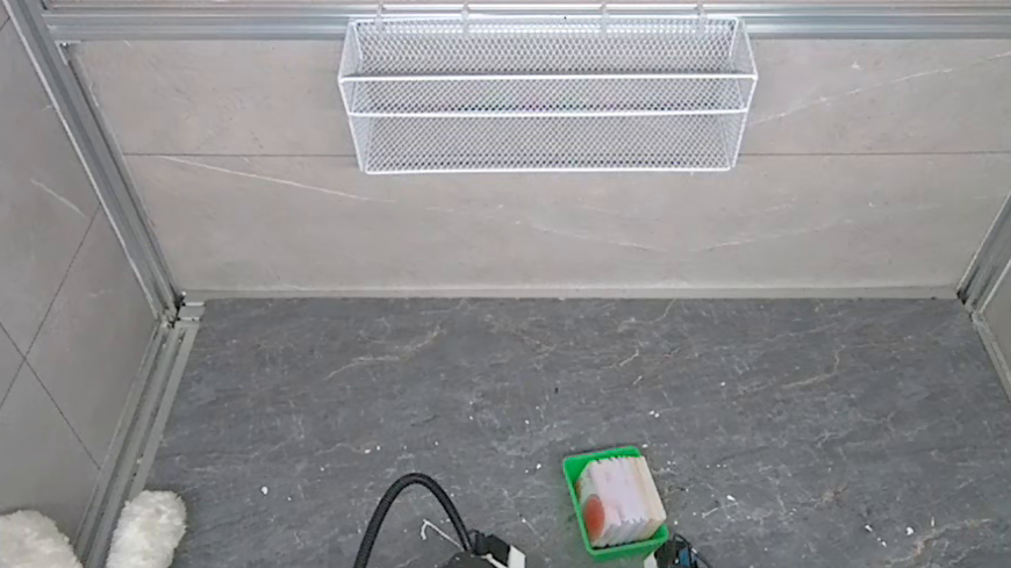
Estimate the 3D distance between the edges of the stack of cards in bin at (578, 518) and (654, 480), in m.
0.096
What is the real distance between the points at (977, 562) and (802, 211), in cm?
49.9
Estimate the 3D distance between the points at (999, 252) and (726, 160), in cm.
50.3
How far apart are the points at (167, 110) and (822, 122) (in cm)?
80.8
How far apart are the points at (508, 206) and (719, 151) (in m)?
0.305
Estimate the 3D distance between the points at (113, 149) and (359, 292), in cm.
37.1
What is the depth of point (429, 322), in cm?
120.3
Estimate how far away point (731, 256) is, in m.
1.219
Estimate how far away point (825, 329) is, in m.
1.198
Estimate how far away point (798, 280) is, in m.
1.262
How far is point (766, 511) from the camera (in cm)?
101.2
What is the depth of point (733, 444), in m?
1.073
